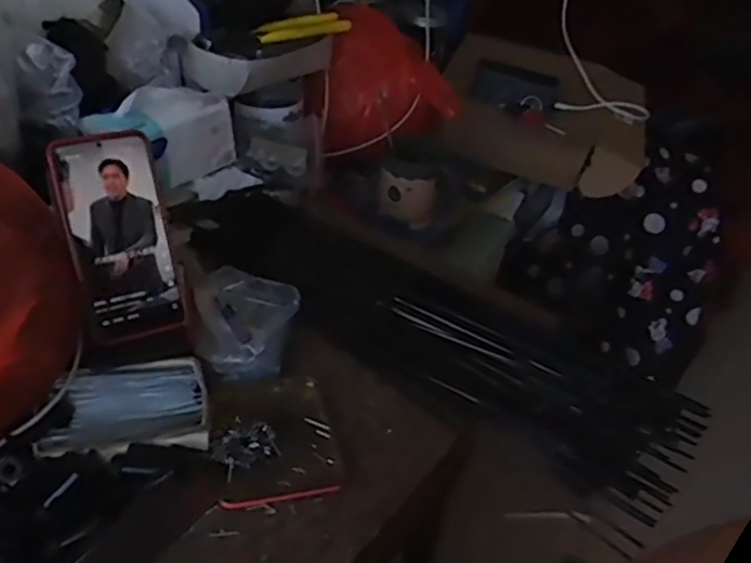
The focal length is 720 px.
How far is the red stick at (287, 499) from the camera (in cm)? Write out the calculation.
Endpoints: (220, 506), (338, 490)
Real size ≈ 9.0 cm
Size in the image = √((338 − 220)² + (506 − 490)²) = 119 px
Distance = focal length × real size / size in the image = 720 × 9.0 / 119 = 54.5 cm
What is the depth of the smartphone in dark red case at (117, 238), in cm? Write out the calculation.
Endpoints: (90, 135), (143, 337)
Real size ≈ 17.0 cm
Size in the image = √((143 − 90)² + (337 − 135)²) = 209 px
Distance = focal length × real size / size in the image = 720 × 17.0 / 209 = 58.6 cm
